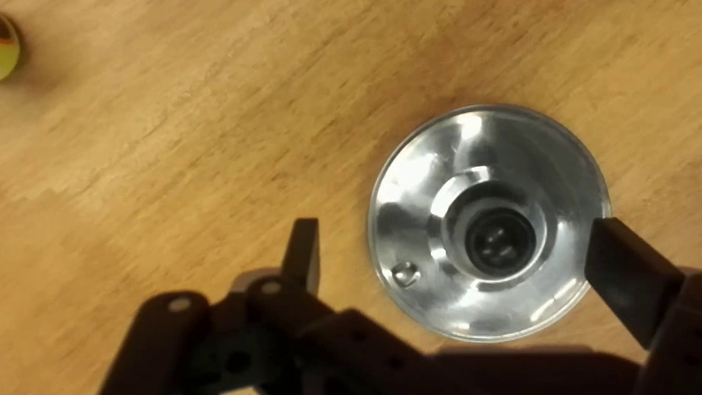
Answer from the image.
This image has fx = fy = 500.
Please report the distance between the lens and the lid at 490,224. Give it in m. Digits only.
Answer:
0.180
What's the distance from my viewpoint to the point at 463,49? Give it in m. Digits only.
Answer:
0.194
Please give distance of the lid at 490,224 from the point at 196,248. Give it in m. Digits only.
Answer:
0.119
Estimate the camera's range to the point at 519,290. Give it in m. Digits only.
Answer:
0.197
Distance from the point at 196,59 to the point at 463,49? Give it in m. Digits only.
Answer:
0.105
